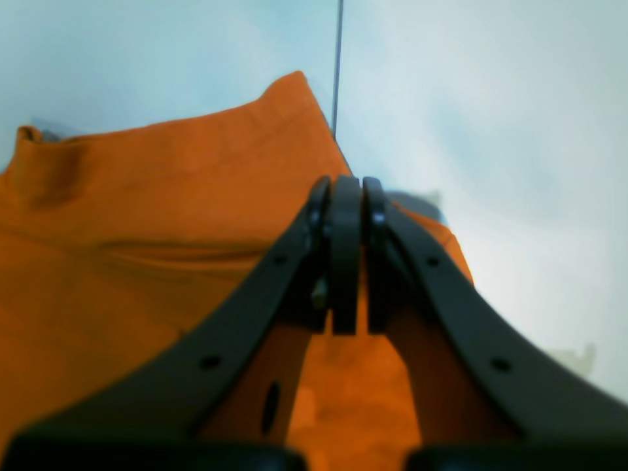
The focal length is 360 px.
camera-to-point <429, 69> distance ... 12.9 cm
range to the table at <590, 163> ... 12.3 cm
point <574, 296> z-depth ... 13.3 cm
measured distance the table at <590, 163> to point <429, 69> ... 7.0 cm
point <79, 345> observed depth ... 16.6 cm
distance from camera to point <367, 402> ... 14.2 cm
